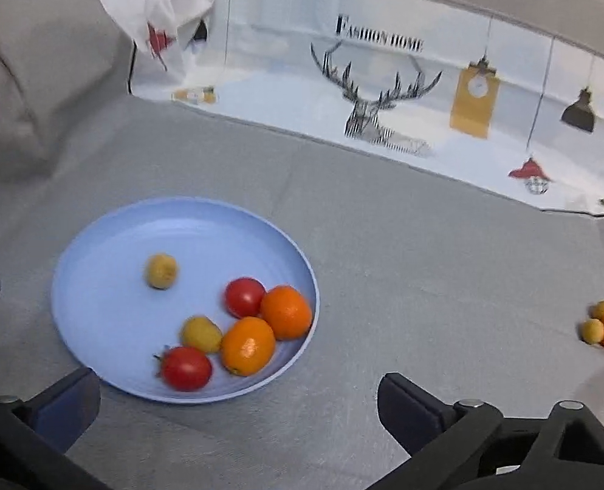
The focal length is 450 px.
Prompt: How far does the camera sit from the surface at [332, 373]?
Options: 0.116m | 0.310m | 0.189m | 0.070m
Response: 0.310m

Prompt: how far is the surface at [332, 373] from the surface at [454, 317] in real life
Options: 0.033m | 0.065m | 0.128m | 0.017m
Response: 0.128m

Prompt: Depth reading at the surface at [350, 396]?
Options: 0.604m | 0.148m | 0.073m | 0.299m
Response: 0.299m

Prompt: distance from the surface at [160, 361] to the surface at [335, 107]?
Options: 0.841m | 0.447m
Response: 0.447m

Prompt: How far off is the surface at [335, 107] from whoever took this picture?
Options: 0.614m | 0.323m
Response: 0.614m

Prompt: How far back is the surface at [247, 14] relative to the surface at [454, 317], as seen by the camera?
Options: 0.238m | 1.111m | 0.515m
Response: 0.238m

Prompt: In three-dimensional space, how far apart are the surface at [350, 396] and the surface at [247, 14]?
Options: 0.254m | 0.552m
Response: 0.552m

Prompt: What distance separates the surface at [291, 473] from the camera?
Options: 0.250m | 0.764m | 0.437m | 1.336m
Response: 0.250m

